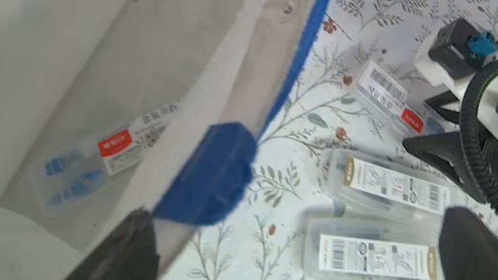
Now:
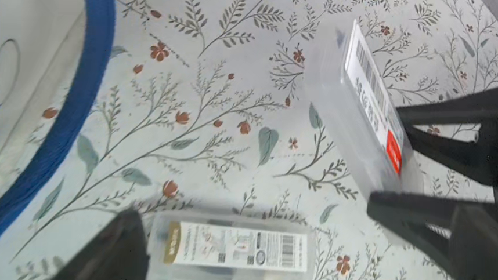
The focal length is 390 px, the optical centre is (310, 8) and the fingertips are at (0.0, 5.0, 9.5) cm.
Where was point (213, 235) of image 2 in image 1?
[377, 172]
